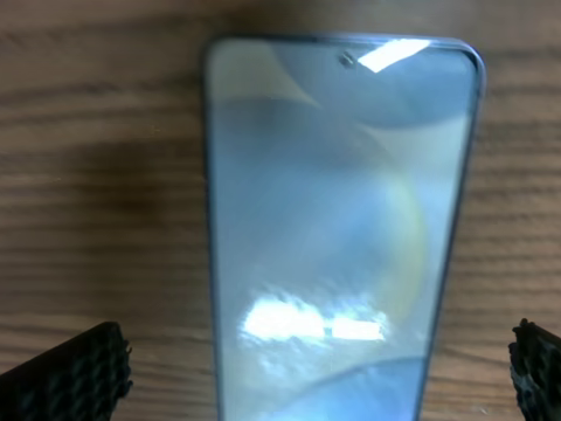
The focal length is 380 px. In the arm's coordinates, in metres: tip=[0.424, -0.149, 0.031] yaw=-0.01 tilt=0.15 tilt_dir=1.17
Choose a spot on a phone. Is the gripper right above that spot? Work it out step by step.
Phone: at (340, 112)
Spot straight below the gripper: (303, 280)
Offset right in the image ≈ 0.010 m
Offset up in the image ≈ 0.054 m
Image right, in the arm's axes = (cos(yaw), sin(yaw)) = (cos(-0.01), sin(-0.01)) = (1.000, -0.010)
Image up, in the arm's axes = (-sin(yaw), cos(yaw)) = (0.010, 1.000)
Move = offset right × image right + offset up × image up = 0.010 × (1.000, -0.010) + 0.054 × (0.010, 1.000) = (0.011, 0.054) m
Goal = tip + move = (0.424, -0.149) + (0.011, 0.054) = (0.435, -0.095) m
Length of the move = √(0.011² + 0.054²) = 0.055 m
Lined up (within 0.02 m)? 0.055 ≥ 0.02, so no
